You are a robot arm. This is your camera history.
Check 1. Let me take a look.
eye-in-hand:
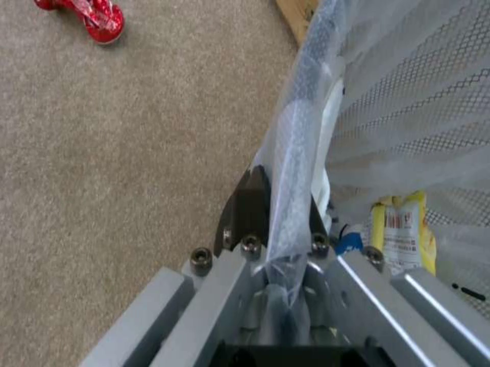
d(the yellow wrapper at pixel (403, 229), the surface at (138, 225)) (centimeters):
29.7
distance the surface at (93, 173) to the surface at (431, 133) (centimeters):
37.1
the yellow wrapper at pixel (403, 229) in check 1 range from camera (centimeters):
21.4
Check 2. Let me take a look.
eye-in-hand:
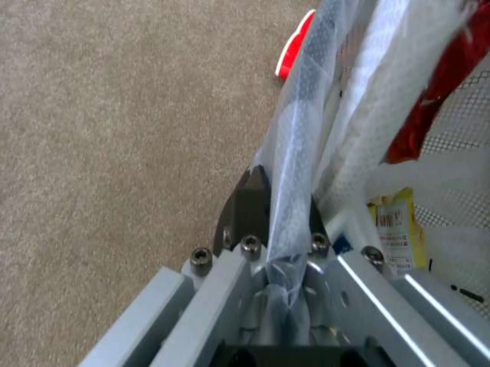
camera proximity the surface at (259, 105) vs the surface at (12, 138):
surface at (12, 138)
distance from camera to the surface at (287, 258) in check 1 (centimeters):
9.5
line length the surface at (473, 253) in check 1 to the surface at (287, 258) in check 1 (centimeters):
18.6
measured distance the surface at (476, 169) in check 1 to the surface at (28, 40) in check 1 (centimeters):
53.2
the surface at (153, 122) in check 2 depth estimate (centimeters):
38.3
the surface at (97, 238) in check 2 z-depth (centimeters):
31.4
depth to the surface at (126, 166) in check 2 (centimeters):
35.2
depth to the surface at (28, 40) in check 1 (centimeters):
35.7
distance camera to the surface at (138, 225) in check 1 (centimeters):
32.5
